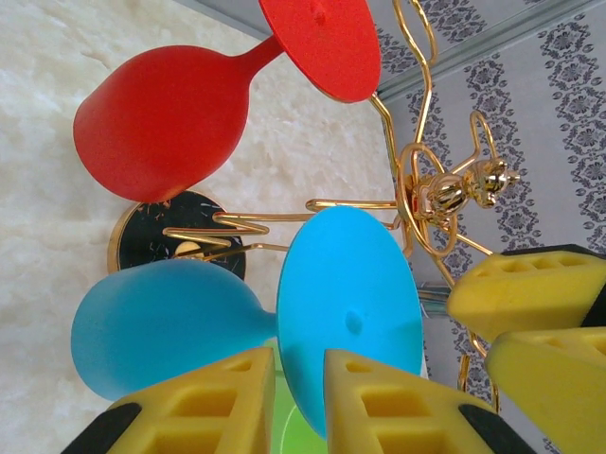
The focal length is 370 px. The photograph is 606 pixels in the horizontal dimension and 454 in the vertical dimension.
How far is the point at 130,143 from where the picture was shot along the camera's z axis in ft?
0.661

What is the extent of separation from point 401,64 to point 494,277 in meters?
0.760

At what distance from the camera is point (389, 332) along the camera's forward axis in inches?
5.20

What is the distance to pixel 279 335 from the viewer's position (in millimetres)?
95

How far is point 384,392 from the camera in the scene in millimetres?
70

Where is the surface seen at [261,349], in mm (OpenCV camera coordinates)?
(-8, 28, 87)

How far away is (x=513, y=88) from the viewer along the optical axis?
708 millimetres

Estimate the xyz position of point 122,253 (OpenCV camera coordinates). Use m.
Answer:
(-0.165, 0.022, 0.351)

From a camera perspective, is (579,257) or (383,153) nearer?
(579,257)

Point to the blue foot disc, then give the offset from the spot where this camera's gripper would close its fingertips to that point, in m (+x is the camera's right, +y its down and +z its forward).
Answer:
(350, 303), offset (0.017, -0.010, 0.028)

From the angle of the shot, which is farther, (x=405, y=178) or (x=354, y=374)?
(x=405, y=178)

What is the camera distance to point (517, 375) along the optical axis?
10.8 cm

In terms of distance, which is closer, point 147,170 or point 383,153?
point 147,170

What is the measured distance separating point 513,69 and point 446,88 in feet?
0.426

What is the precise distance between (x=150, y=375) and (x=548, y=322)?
0.171 metres

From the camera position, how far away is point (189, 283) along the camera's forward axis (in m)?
0.173

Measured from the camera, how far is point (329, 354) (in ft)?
0.281

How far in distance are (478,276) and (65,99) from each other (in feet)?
1.283
